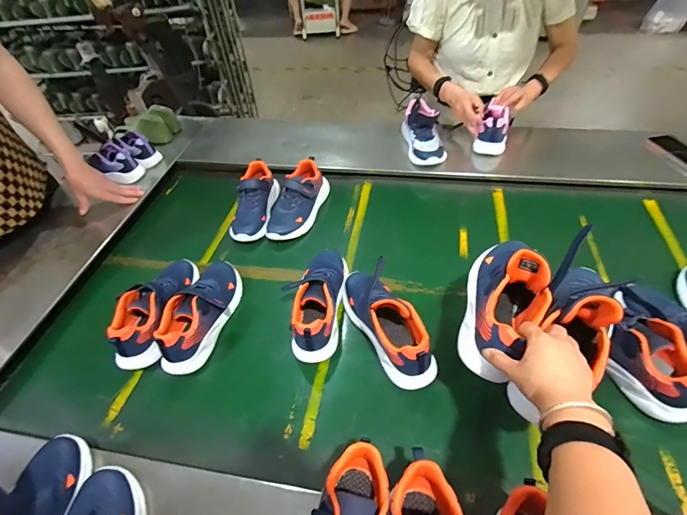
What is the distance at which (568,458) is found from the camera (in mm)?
288

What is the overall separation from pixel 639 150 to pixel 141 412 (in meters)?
1.41

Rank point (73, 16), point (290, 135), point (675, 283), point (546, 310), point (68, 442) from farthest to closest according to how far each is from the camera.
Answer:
point (73, 16), point (290, 135), point (675, 283), point (68, 442), point (546, 310)

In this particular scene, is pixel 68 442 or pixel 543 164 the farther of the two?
pixel 543 164

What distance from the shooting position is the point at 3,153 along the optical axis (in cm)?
79.0

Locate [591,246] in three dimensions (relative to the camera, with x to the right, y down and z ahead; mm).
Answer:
(562, -25, 818)

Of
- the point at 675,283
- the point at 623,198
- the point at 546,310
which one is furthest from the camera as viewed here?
the point at 623,198

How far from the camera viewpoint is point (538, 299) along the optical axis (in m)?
0.51

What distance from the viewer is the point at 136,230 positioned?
0.98 m

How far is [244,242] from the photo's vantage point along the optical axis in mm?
891

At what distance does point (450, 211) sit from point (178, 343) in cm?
69.6

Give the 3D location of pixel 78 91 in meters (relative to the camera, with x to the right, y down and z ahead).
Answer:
(-1.285, -0.809, 1.755)

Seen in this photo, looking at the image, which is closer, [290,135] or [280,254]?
[280,254]

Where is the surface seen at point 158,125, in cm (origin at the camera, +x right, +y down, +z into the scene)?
(-59.4, -42.4, 115.9)

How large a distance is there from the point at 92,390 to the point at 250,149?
2.482ft

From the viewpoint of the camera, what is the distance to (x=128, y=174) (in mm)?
1016

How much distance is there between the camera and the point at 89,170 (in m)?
0.95

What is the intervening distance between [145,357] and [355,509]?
1.575 feet

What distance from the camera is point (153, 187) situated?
1044 mm

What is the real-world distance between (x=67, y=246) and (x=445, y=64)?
1.15 m

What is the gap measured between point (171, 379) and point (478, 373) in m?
0.54

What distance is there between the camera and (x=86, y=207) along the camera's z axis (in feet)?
3.10

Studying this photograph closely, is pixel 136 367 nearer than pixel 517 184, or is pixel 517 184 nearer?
pixel 136 367
